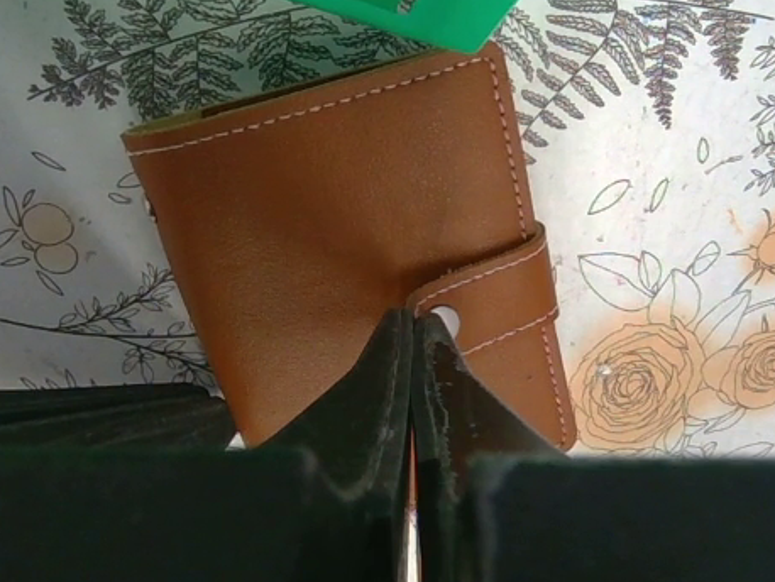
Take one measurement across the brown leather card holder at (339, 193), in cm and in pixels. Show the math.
True size ≈ 7.7 cm
Edge pixels: (194, 323), (546, 239)
Apparent size = sqrt((546 - 194)^2 + (323 - 239)^2) = 362 px
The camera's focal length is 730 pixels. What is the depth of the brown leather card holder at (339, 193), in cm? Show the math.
Depth = focal length * true size / apparent size = 730 * 7.7 / 362 = 15.5 cm
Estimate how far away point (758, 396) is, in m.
0.213
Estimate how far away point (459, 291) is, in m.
0.156
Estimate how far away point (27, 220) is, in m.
0.154
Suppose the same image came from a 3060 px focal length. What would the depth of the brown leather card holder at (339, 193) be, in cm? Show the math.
Depth = focal length * true size / apparent size = 3060 * 7.7 / 362 = 65.1 cm
